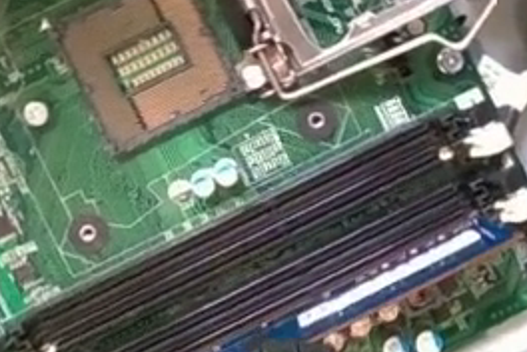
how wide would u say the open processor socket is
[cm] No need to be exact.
4 cm
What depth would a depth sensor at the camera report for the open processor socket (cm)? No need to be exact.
23 cm
